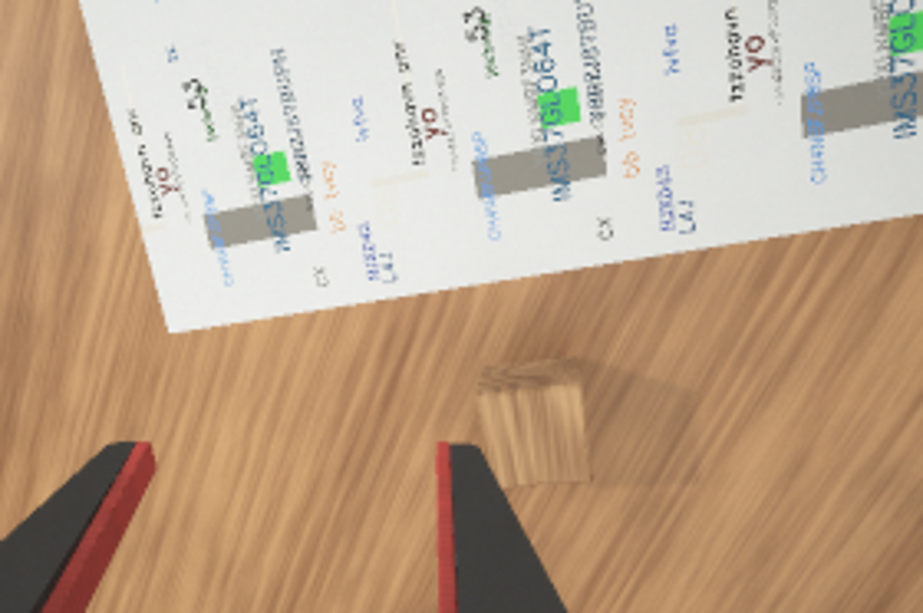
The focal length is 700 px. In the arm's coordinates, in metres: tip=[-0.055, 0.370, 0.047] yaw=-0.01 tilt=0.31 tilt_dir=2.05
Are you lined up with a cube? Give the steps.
Cube: pixel (535, 423)
Going straight down, the gripper lands at: (414, 307)
Offset right in the picture ~ 0.038 m
Offset up in the picture ~ -0.027 m
Picture right, in the arm's axes = (cos(yaw), sin(yaw)) = (cos(-0.01), sin(-0.01)) = (1.000, -0.010)
Picture up, in the arm's axes = (-sin(yaw), cos(yaw)) = (0.010, 1.000)
Move = offset right * picture right + offset up * picture up = 0.038 * (1.000, -0.010) + (-0.027) * (0.010, 1.000) = (0.038, -0.027) m
Goal = tip + move = (-0.055, 0.370) + (0.038, -0.027) = (-0.017, 0.343) m
Length of the move = sqrt(0.038**2 + (-0.027)**2) = 0.047 m
Lined up (within 0.02 m)? 0.047 >= 0.02, so no
